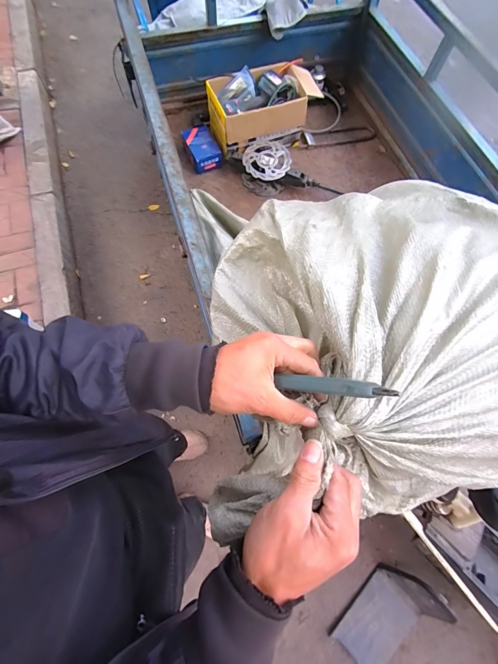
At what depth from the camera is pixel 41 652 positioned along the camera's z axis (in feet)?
0.70

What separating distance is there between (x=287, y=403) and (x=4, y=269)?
165.0 cm

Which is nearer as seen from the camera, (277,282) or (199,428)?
(277,282)

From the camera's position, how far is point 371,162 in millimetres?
1260

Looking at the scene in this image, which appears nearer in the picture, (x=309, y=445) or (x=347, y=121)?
(x=309, y=445)

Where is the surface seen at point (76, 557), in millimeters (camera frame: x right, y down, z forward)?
(-156, 204, 283)

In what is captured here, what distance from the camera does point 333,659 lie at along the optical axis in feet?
3.61

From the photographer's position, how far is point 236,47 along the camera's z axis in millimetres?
1196

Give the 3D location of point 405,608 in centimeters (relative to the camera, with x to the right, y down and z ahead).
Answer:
(57.5, 101.6, 114.5)

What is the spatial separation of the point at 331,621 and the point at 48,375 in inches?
55.33

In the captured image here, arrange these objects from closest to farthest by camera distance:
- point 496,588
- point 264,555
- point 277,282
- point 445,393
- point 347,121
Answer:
point 264,555 → point 445,393 → point 277,282 → point 496,588 → point 347,121

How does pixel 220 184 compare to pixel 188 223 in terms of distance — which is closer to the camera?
pixel 188 223

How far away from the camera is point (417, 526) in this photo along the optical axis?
977 millimetres

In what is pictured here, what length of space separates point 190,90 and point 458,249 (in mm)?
1316

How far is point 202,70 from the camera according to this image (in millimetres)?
1242

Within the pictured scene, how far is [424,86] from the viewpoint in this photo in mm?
1003

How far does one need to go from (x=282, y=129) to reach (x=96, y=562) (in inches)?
52.26

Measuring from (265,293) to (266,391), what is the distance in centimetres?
19.7

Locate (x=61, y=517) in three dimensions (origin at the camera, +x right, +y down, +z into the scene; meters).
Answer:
(-0.166, 0.165, 0.277)

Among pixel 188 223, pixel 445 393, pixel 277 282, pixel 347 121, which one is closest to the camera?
pixel 445 393

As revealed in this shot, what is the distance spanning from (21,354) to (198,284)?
33.4 centimetres

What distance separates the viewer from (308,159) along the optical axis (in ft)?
4.07

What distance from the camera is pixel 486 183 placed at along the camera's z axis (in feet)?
3.04
